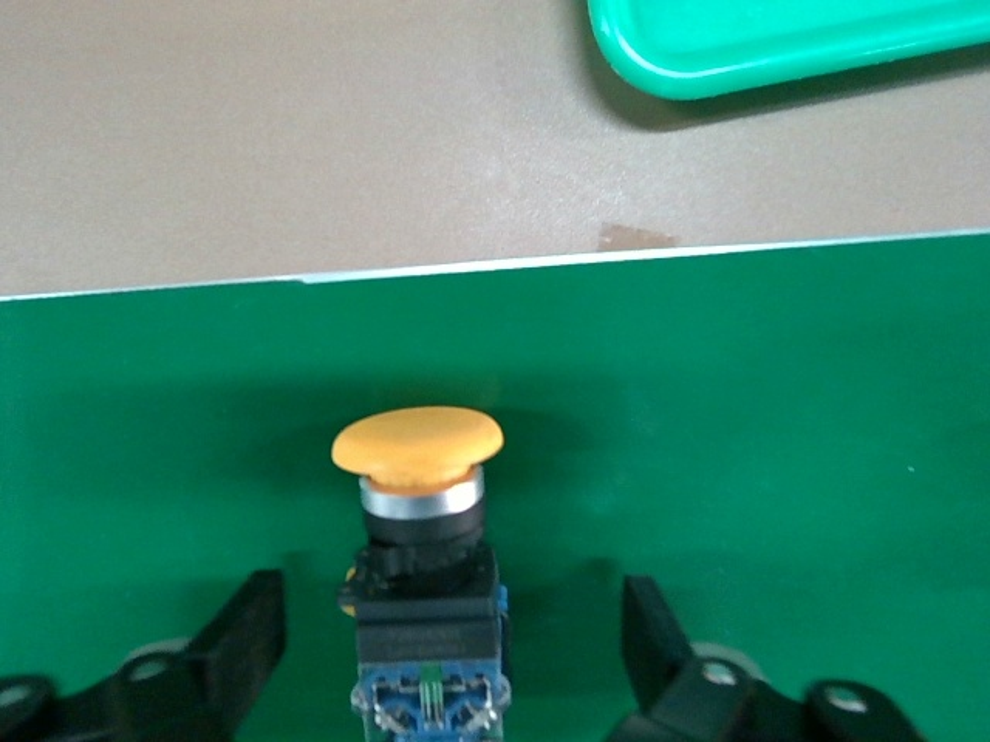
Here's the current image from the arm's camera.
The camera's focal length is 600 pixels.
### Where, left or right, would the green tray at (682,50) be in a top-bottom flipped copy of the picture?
Right.

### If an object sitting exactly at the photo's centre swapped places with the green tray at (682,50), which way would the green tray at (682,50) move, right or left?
Left.

